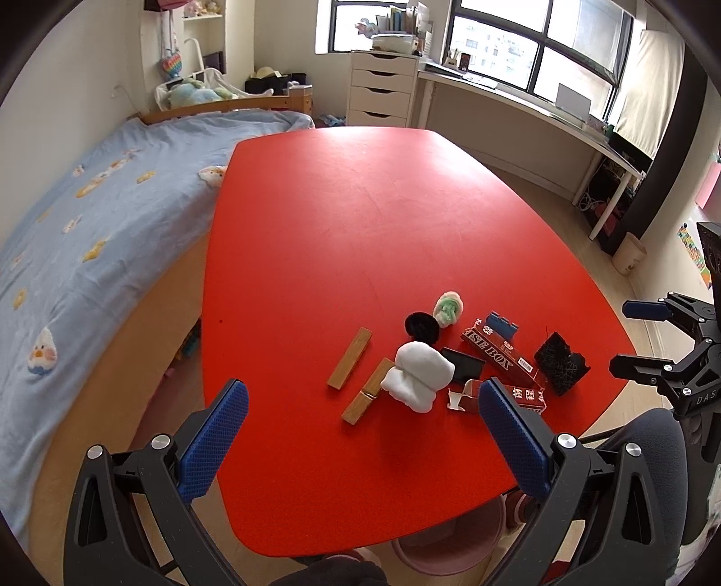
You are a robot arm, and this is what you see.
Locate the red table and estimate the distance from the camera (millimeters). (361, 203), 368 mm
